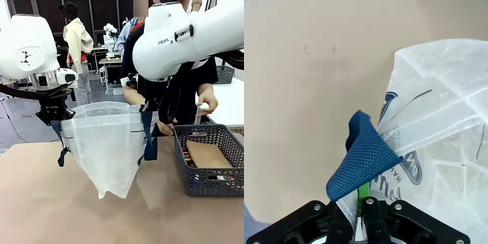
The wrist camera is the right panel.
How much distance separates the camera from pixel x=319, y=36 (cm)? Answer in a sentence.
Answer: The distance from the camera to pixel x=319, y=36 comes out to 33.2 centimetres.
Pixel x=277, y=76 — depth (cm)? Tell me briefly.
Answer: The distance between the lens and pixel x=277, y=76 is 34.9 centimetres.
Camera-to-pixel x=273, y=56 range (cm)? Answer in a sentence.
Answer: The distance from the camera to pixel x=273, y=56 comes out to 33.9 centimetres.
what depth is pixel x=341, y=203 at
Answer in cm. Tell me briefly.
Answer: The z-distance from the camera to pixel x=341, y=203 is 9.4 centimetres.
